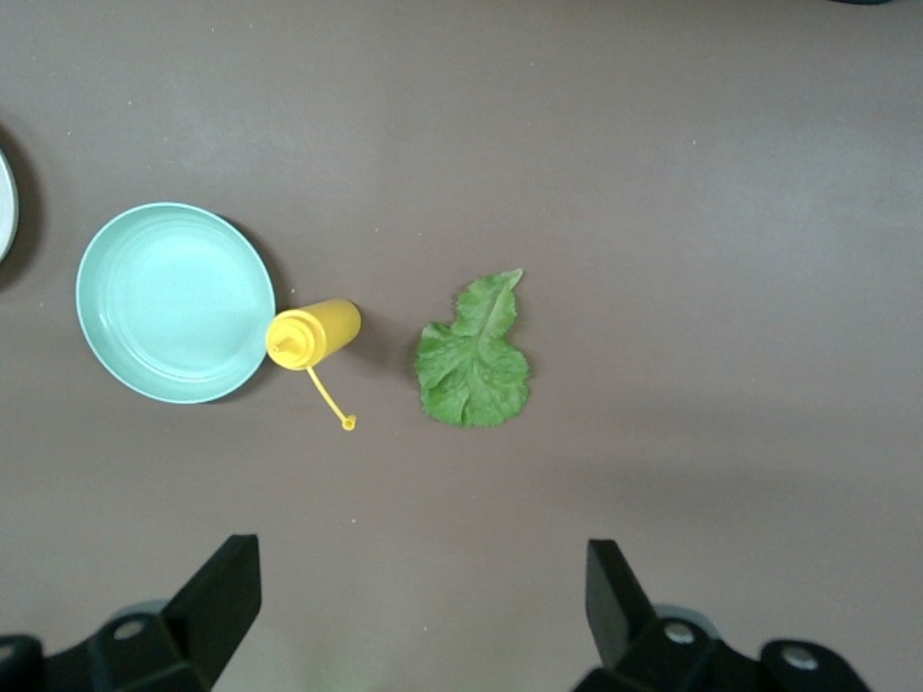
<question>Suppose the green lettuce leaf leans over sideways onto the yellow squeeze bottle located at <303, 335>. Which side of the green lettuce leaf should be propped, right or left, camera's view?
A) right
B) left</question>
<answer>B</answer>
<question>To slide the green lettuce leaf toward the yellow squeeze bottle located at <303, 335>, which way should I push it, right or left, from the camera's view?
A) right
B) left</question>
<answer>B</answer>
